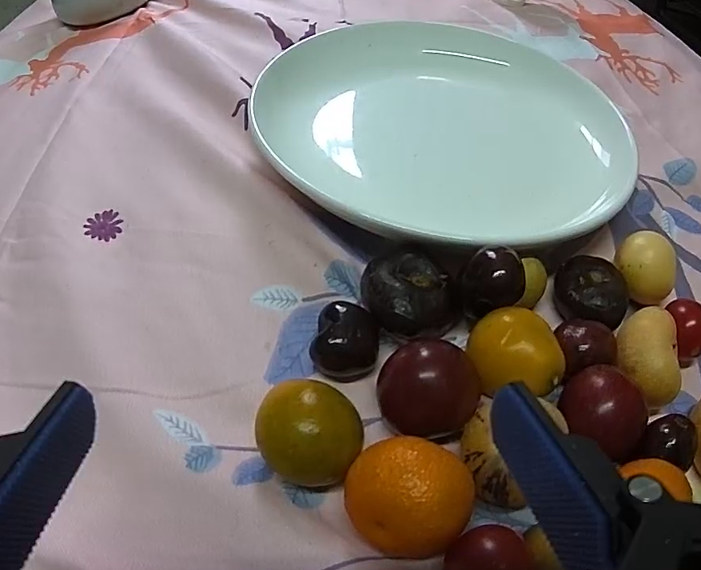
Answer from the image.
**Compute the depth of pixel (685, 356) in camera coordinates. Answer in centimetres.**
about 20.1 cm

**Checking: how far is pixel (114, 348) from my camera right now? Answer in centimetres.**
about 20.9 cm

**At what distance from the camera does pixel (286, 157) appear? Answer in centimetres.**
about 27.9 cm

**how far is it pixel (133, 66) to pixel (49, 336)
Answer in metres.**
about 0.292 m

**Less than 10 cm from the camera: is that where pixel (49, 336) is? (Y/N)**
N

